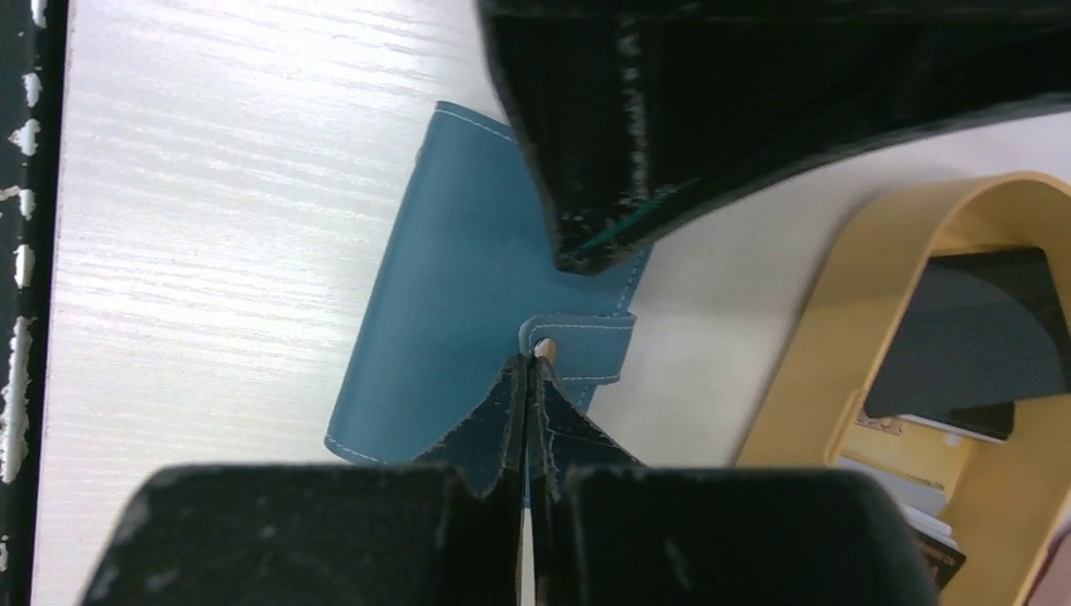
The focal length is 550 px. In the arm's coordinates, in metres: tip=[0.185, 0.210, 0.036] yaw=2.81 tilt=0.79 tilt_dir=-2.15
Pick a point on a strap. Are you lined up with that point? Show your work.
Strap: at (585, 344)
Going straight down, the gripper lands at: (506, 344)
Offset right in the image ≈ 0.019 m
Offset up in the image ≈ 0.003 m
Image right, in the arm's axes = (cos(yaw), sin(yaw)) = (cos(2.81), sin(2.81)) = (-0.946, 0.326)
Image up, in the arm's axes = (-sin(yaw), cos(yaw)) = (-0.326, -0.946)
Move = offset right × image right + offset up × image up = 0.019 × (-0.946, 0.326) + 0.003 × (-0.326, -0.946) = (-0.019, 0.003) m
Target = tip + move = (0.185, 0.210) + (-0.019, 0.003) = (0.166, 0.213) m
Distance to move = √((-0.019)² + 0.003²) = 0.019 m
Lined up (within 0.02 m)? 0.019 < 0.02, so yes
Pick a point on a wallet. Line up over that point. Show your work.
Wallet: at (441, 291)
Going straight down, the gripper lands at: (506, 344)
Offset right in the image ≈ -0.022 m
Offset up in the image ≈ 0.020 m
Image right, in the arm's axes = (cos(yaw), sin(yaw)) = (cos(2.81), sin(2.81)) = (-0.946, 0.326)
Image up, in the arm's axes = (-sin(yaw), cos(yaw)) = (-0.326, -0.946)
Move = offset right × image right + offset up × image up = -0.022 × (-0.946, 0.326) + 0.020 × (-0.326, -0.946) = (0.014, -0.026) m
Target = tip + move = (0.185, 0.210) + (0.014, -0.026) = (0.199, 0.184) m
Distance to move = √(0.014² + (-0.026)²) = 0.030 m
Already lined up (within 0.02 m)? 0.030 ≥ 0.02, so no
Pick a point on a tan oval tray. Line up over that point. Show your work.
Tan oval tray: at (841, 341)
Going straight down, the gripper lands at: (506, 344)
Offset right in the image ≈ 0.103 m
Offset up in the image ≈ 0.002 m
Image right, in the arm's axes = (cos(yaw), sin(yaw)) = (cos(2.81), sin(2.81)) = (-0.946, 0.326)
Image up, in the arm's axes = (-sin(yaw), cos(yaw)) = (-0.326, -0.946)
Move = offset right × image right + offset up × image up = 0.103 × (-0.946, 0.326) + 0.002 × (-0.326, -0.946) = (-0.098, 0.032) m
Target = tip + move = (0.185, 0.210) + (-0.098, 0.032) = (0.087, 0.242) m
Distance to move = √((-0.098)² + 0.032²) = 0.103 m
Already lined up (within 0.02 m)? 0.103 ≥ 0.02, so no
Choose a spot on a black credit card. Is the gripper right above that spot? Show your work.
Black credit card: at (979, 330)
Going straight down, the gripper lands at: (506, 344)
Offset right in the image ≈ 0.165 m
Offset up in the image ≈ 0.002 m
Image right, in the arm's axes = (cos(yaw), sin(yaw)) = (cos(2.81), sin(2.81)) = (-0.946, 0.326)
Image up, in the arm's axes = (-sin(yaw), cos(yaw)) = (-0.326, -0.946)
Move = offset right × image right + offset up × image up = 0.165 × (-0.946, 0.326) + 0.002 × (-0.326, -0.946) = (-0.157, 0.052) m
Target = tip + move = (0.185, 0.210) + (-0.157, 0.052) = (0.028, 0.262) m
Distance to move = √((-0.157)² + 0.052²) = 0.165 m
Lined up (within 0.02 m)? 0.165 ≥ 0.02, so no
